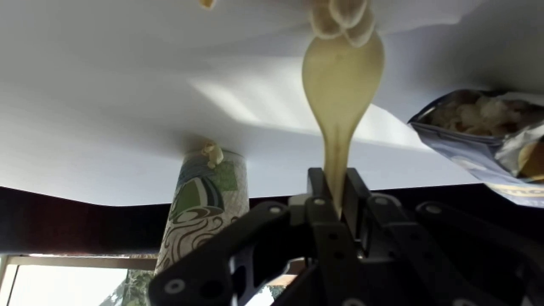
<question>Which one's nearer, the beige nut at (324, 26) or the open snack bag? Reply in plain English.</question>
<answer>The closer one is the beige nut.</answer>
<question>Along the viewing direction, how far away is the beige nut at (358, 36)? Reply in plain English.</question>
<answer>Roughly 12.4 centimeters.</answer>
